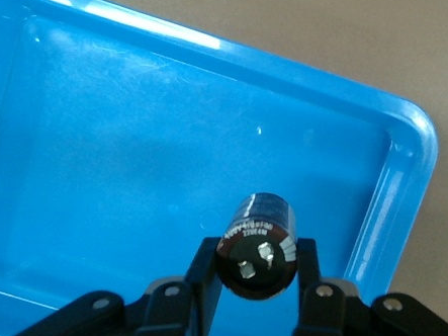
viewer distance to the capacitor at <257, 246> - 0.14 m
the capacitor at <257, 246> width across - 0.03 m
